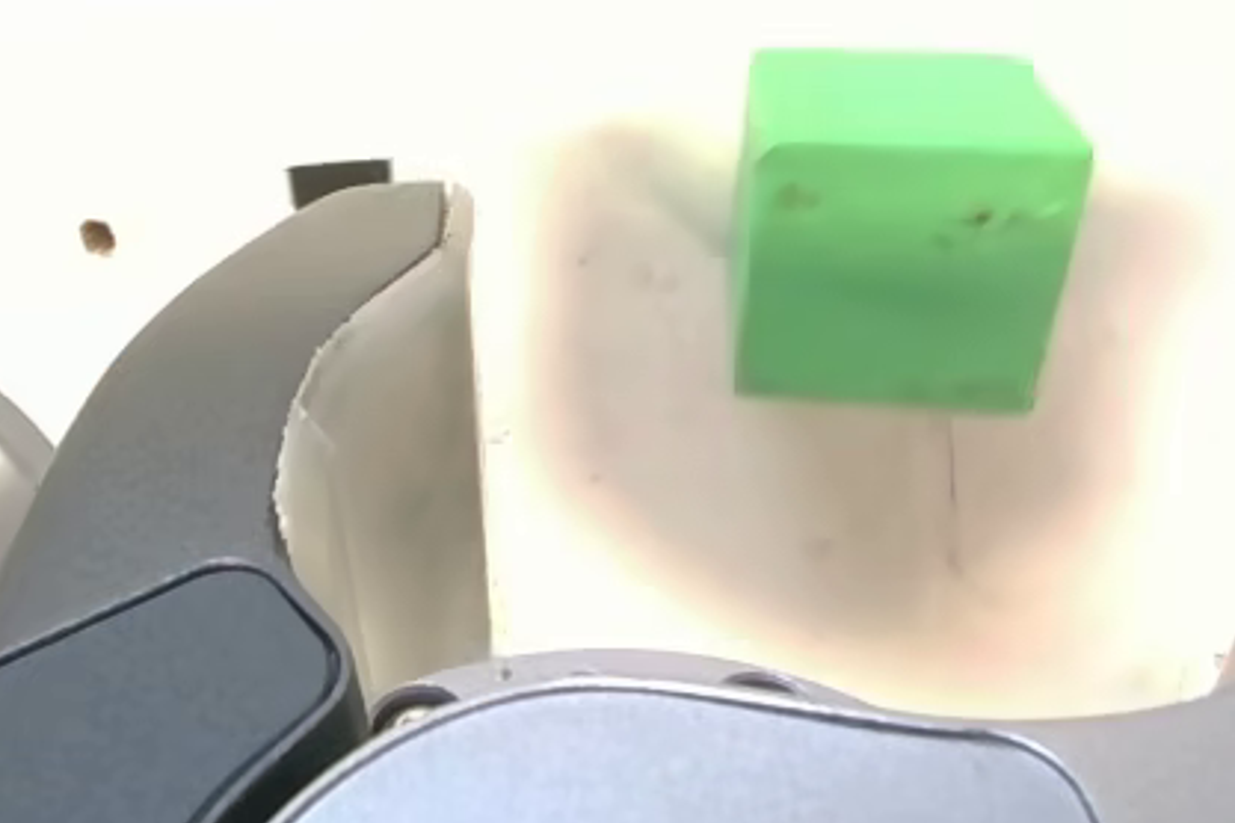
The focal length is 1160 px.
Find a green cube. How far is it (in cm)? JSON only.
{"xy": [910, 190], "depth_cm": 13.3}
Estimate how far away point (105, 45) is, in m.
0.184
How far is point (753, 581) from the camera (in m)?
0.214
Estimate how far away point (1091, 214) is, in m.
0.168
